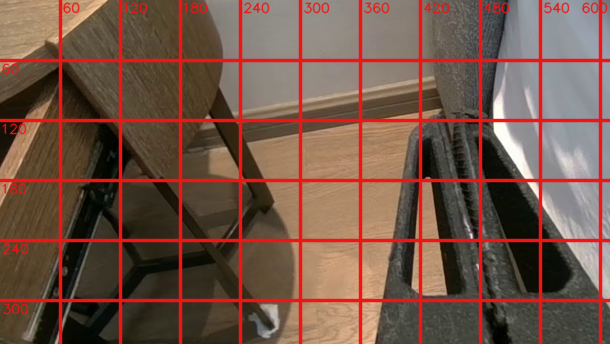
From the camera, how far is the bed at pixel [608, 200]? Approx. 29.4 centimeters.
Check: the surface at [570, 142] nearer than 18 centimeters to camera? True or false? False.
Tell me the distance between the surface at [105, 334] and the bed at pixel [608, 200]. Approx. 87.3 centimeters.
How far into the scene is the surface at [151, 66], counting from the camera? Approx. 40.3 centimeters.
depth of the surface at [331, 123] Approx. 111.6 centimeters.
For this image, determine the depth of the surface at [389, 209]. Approx. 95.3 centimeters.
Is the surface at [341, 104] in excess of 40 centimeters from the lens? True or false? True.
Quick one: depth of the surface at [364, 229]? Approx. 94.1 centimeters.
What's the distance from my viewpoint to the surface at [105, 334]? Approx. 93.9 centimeters.
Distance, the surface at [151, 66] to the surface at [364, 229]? Approx. 61.6 centimeters.
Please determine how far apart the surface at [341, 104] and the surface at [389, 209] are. Approx. 25.7 centimeters.
